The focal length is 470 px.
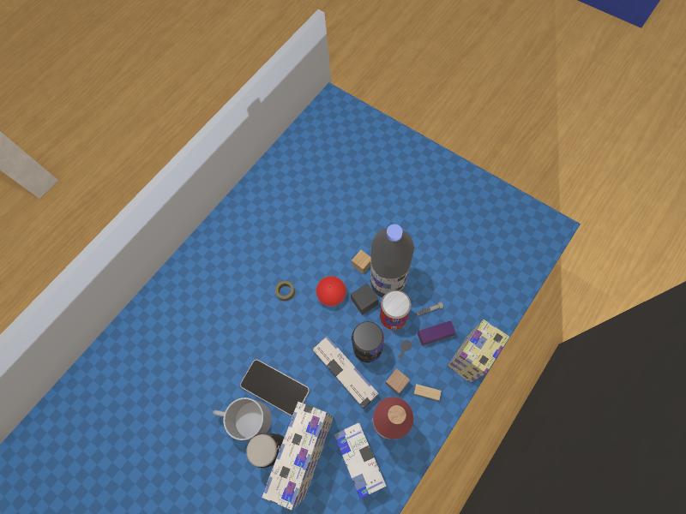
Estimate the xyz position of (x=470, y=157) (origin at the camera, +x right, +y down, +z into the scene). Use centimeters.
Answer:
(61.4, -48.2, 227.9)

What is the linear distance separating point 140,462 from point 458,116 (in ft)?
6.670

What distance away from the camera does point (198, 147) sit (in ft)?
3.576

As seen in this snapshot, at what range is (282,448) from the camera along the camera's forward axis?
0.878 m

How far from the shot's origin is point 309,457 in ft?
2.853

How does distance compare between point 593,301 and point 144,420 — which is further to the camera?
point 593,301

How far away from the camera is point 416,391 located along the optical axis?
107.7 centimetres

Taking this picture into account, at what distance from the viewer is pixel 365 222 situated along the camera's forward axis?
125.3 centimetres

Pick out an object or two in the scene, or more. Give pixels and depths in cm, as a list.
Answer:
- cube [397, 381]: 106.4 cm
- box [297, 457]: 87.1 cm
- phone [273, 386]: 110.4 cm

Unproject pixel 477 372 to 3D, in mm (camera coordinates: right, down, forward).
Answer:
(278, 239, 978)

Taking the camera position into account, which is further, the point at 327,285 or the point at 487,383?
the point at 487,383

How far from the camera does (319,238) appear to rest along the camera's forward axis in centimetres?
124.3

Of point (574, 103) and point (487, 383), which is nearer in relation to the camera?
point (487, 383)

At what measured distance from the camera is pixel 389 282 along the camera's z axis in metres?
1.052

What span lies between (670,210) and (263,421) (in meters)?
2.070

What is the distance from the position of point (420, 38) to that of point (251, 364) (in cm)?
212.8

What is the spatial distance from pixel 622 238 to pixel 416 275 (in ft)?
4.554

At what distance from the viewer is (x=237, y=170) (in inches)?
50.38
